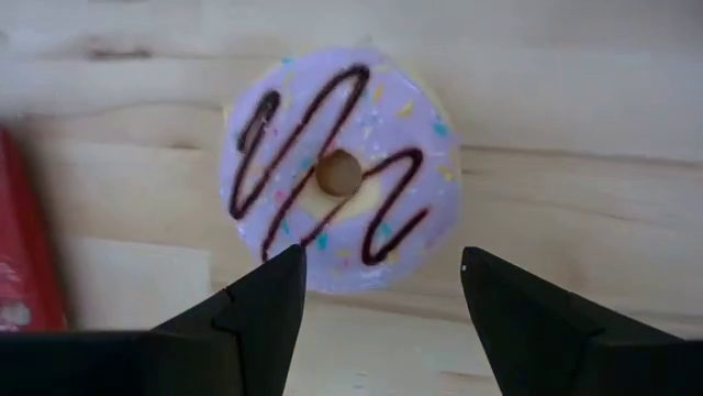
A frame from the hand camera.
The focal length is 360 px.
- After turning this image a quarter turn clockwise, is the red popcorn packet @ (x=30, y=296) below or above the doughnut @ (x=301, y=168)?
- above
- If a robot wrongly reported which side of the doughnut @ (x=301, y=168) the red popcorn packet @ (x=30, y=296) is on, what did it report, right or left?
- right
